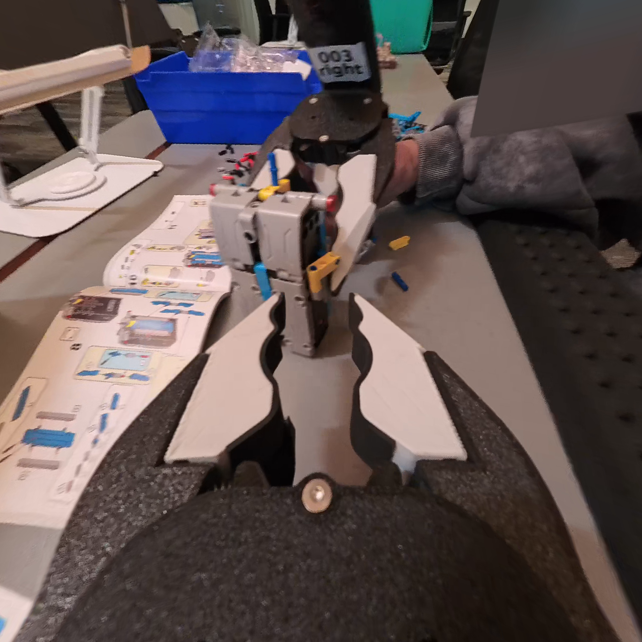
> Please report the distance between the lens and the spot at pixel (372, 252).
around 11.7 inches
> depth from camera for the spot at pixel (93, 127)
around 15.5 inches
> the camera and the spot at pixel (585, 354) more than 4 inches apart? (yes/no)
yes
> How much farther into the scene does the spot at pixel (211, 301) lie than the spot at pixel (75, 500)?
around 3.1 inches
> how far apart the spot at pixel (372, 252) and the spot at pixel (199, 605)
around 11.5 inches
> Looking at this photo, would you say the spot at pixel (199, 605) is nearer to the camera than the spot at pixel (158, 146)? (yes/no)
yes
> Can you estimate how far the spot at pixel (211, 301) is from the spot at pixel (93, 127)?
around 15.4 inches
